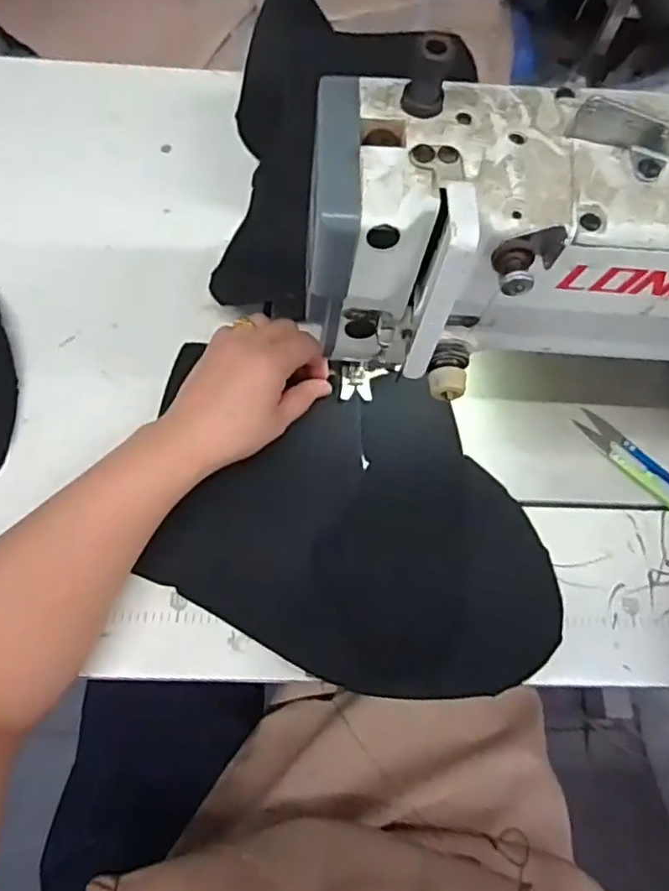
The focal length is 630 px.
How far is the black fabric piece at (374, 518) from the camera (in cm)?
42.7
